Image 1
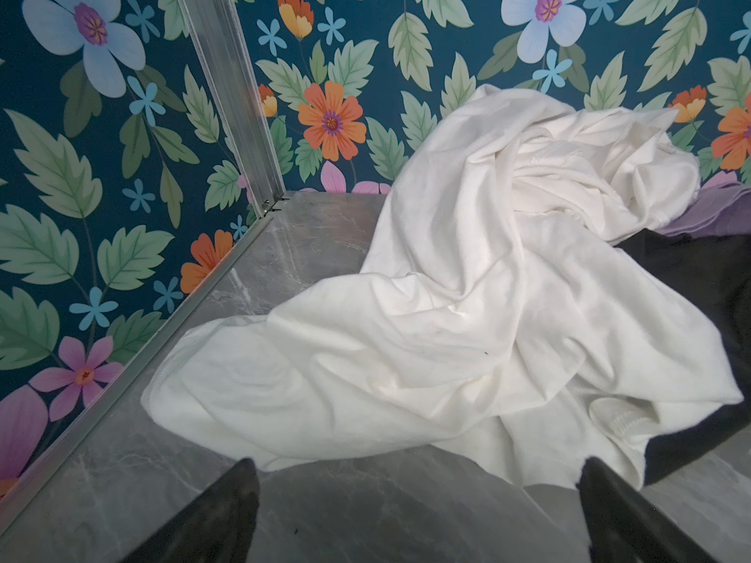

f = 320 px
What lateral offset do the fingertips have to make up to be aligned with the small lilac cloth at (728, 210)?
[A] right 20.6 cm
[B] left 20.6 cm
A
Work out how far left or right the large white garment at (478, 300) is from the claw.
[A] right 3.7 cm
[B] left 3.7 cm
A
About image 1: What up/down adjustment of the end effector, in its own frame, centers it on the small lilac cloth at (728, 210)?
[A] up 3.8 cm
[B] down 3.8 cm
A
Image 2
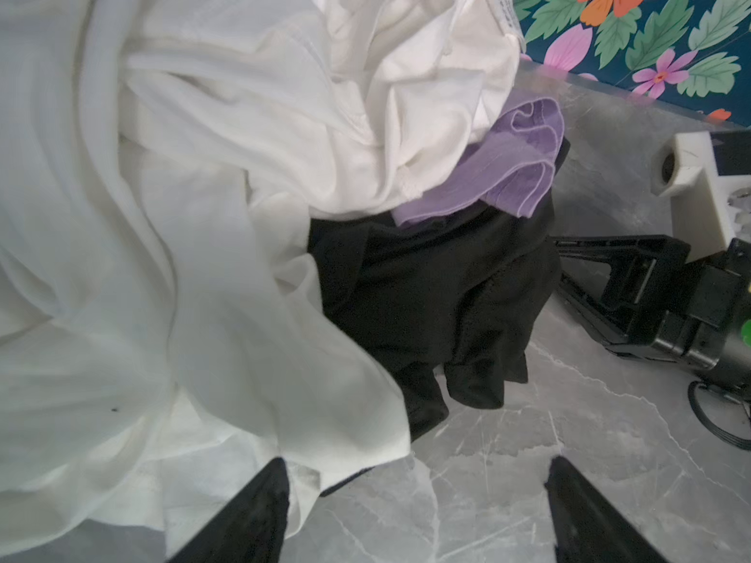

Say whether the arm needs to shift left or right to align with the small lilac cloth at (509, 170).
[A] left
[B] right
B
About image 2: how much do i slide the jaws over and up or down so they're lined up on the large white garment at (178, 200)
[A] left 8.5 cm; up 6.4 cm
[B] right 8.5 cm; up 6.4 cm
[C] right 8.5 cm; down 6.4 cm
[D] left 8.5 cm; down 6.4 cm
A
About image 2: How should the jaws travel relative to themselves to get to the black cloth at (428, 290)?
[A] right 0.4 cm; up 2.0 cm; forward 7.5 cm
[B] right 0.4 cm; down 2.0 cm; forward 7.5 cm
A
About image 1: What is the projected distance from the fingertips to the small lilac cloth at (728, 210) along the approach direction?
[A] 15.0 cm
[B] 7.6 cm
A
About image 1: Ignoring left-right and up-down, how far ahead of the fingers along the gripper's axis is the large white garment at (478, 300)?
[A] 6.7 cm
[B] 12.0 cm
B
